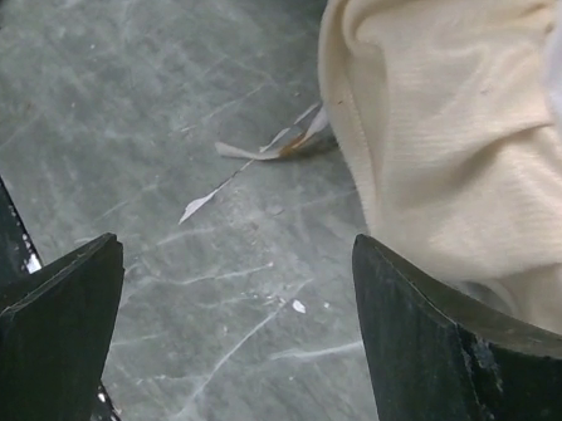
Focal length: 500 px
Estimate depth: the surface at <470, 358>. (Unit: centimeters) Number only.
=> 7.1
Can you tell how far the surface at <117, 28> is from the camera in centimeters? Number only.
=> 33.7
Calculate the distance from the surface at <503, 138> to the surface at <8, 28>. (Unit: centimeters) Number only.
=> 38.9
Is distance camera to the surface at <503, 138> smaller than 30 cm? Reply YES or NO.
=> YES
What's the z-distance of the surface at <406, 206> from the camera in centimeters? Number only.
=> 15.9
